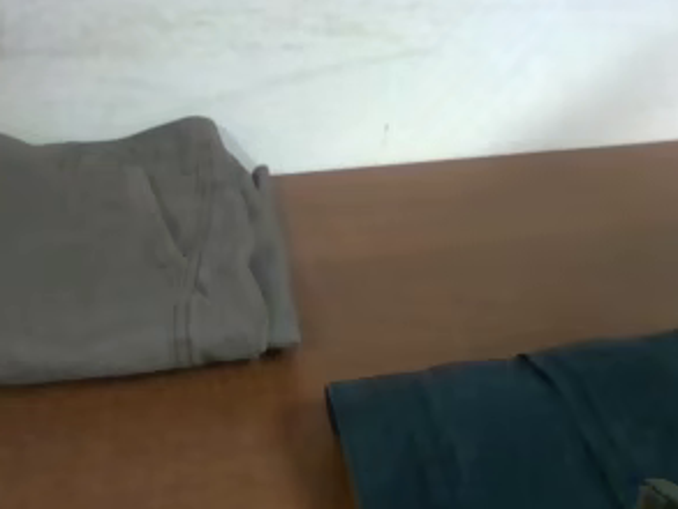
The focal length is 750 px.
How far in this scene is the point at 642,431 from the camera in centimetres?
32.2

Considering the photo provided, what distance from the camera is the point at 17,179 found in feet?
1.695

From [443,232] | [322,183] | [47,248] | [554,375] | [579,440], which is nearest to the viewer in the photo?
[579,440]

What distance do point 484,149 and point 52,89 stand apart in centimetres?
35.9

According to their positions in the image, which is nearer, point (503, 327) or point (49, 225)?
point (503, 327)

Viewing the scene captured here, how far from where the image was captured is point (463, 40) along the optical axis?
609 mm

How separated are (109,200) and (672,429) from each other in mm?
356

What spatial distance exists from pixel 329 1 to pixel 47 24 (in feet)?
0.704

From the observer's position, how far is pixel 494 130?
25.53 inches

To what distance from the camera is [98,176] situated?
522 millimetres

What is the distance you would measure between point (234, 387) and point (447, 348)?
4.70 inches

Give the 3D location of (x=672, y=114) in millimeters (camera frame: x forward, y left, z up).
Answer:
(669, -282, 119)

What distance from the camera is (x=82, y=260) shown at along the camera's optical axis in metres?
0.447

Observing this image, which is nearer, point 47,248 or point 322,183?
point 47,248

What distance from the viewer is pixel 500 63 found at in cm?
62.3

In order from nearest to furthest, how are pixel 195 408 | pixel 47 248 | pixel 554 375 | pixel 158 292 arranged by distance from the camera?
pixel 554 375 < pixel 195 408 < pixel 158 292 < pixel 47 248

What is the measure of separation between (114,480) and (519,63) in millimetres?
461

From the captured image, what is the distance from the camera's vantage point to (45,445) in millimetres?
353

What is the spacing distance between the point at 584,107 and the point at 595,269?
0.689ft

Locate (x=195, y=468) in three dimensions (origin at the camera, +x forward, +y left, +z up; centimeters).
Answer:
(34.0, 6.6, -9.9)

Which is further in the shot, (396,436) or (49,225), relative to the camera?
(49,225)

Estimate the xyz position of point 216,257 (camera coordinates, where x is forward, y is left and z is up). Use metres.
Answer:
(0.447, 0.074, -0.002)

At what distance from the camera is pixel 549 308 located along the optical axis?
45.6 cm
